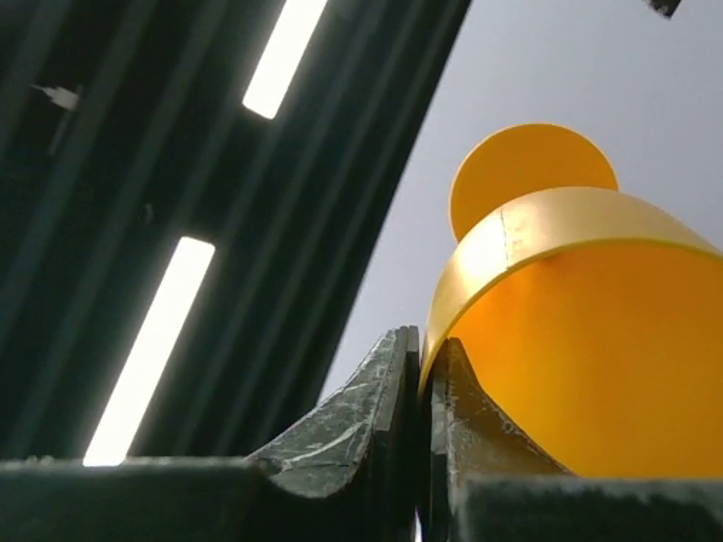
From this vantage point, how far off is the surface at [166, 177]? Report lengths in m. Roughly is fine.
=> The depth is 3.35 metres.
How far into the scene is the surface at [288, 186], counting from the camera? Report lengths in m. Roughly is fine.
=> Roughly 3.61 metres.
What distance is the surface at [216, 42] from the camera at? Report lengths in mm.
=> I'd estimate 3325 millimetres.
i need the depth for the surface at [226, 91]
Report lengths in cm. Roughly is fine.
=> Maybe 333 centimetres.
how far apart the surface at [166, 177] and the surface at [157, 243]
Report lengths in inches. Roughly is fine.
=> Close to 13 inches.
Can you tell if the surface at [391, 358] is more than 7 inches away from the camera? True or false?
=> False
